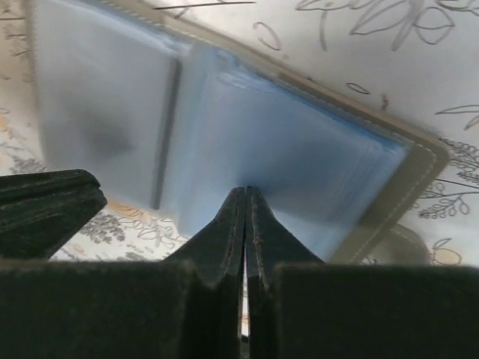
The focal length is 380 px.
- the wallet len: 16.5 centimetres
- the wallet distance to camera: 15.3 centimetres
